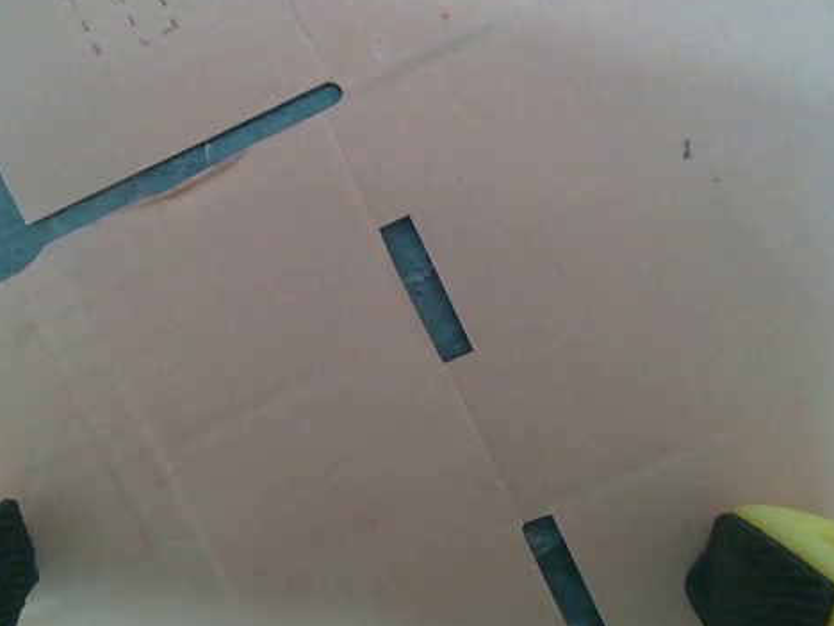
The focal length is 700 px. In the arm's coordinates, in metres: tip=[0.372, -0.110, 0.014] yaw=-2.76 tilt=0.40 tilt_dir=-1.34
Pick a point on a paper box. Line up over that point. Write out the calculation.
Paper box: at (510, 205)
Going straight down, the gripper lands at: (366, 526)
Offset right in the image ~ 0.020 m
Offset up in the image ~ 0.045 m
Image right, in the arm's axes = (cos(yaw), sin(yaw)) = (cos(-2.76), sin(-2.76)) = (-0.928, -0.372)
Image up, in the arm's axes = (-sin(yaw), cos(yaw)) = (0.372, -0.928)
Move = offset right * image right + offset up * image up = 0.020 * (-0.928, -0.372) + 0.045 * (0.372, -0.928) = (-0.002, -0.049) m
Goal = tip + move = (0.372, -0.110) + (-0.002, -0.049) = (0.370, -0.159) m
Distance to move = sqrt((-0.002)**2 + (-0.049)**2) = 0.049 m
Already lined up (within 0.02 m)? 0.049 >= 0.02, so no
